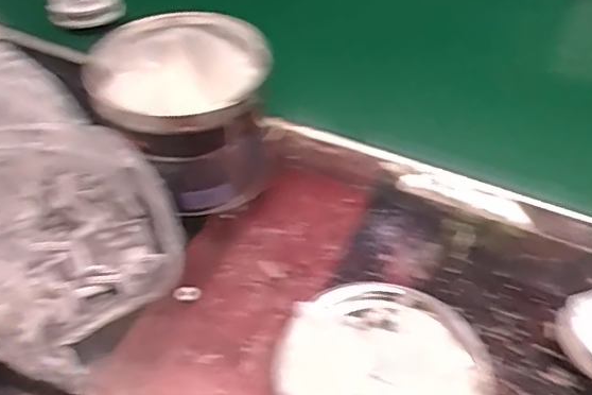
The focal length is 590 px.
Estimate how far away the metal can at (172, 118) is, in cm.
47.4
